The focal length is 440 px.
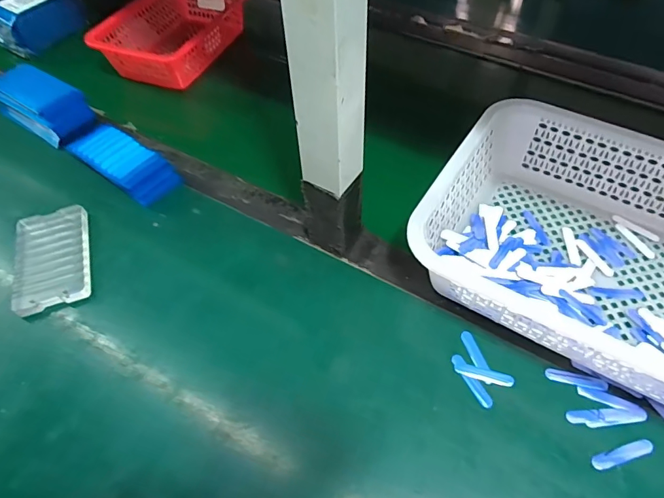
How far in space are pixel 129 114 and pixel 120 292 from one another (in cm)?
41.5

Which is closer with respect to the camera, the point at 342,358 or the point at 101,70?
the point at 342,358

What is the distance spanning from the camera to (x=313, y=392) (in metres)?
0.379

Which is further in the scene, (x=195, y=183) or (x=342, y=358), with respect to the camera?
(x=195, y=183)

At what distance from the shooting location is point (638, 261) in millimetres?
438

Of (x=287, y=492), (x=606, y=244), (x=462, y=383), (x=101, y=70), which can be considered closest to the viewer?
(x=287, y=492)

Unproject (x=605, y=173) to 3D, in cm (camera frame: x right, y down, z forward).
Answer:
(30.1, -8.3, 46.7)

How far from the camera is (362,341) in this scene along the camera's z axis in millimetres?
405

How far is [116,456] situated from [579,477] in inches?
14.54

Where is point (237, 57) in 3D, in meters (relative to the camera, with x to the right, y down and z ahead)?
(-0.151, -0.309, 0.724)

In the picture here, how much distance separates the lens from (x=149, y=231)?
1.611 ft

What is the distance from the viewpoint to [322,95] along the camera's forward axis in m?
0.313

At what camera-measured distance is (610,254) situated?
444mm

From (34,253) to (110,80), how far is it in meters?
0.368

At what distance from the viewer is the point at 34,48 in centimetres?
72.5

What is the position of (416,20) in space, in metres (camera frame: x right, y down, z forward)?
(0.148, -0.396, 0.764)

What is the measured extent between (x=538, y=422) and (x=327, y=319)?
0.204 metres

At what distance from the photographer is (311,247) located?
0.466 m

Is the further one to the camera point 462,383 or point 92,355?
point 92,355

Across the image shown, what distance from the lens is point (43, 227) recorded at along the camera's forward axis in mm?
497

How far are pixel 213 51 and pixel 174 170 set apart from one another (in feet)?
0.873

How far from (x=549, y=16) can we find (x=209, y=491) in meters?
1.182

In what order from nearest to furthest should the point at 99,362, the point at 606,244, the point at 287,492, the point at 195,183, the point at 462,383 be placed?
the point at 287,492, the point at 462,383, the point at 99,362, the point at 606,244, the point at 195,183
